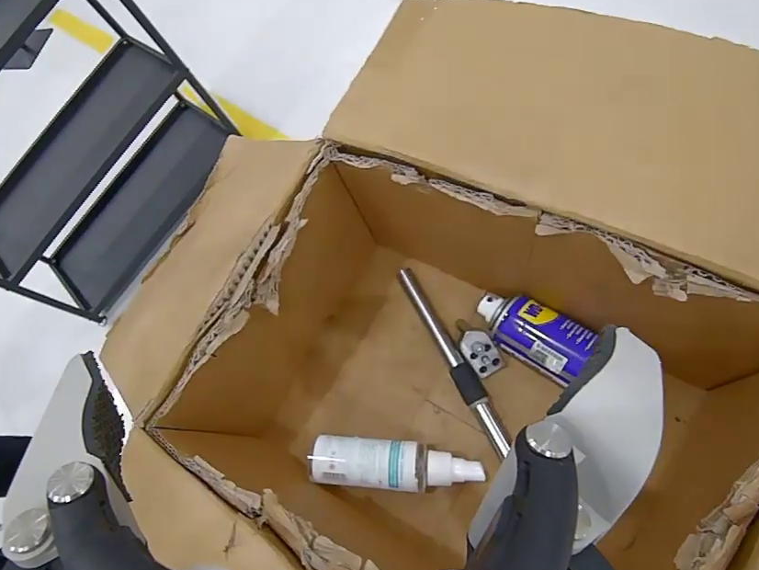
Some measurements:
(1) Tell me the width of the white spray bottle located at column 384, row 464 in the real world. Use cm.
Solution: 3.9cm.
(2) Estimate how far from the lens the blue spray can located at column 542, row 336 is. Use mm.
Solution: 323mm.
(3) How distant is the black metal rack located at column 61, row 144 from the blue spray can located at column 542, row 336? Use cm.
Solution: 139.9cm.
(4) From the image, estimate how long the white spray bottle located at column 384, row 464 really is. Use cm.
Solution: 13.8cm.
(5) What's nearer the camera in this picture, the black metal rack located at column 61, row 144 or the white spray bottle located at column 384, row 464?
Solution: The white spray bottle.
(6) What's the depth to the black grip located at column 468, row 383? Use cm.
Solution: 35.3cm.
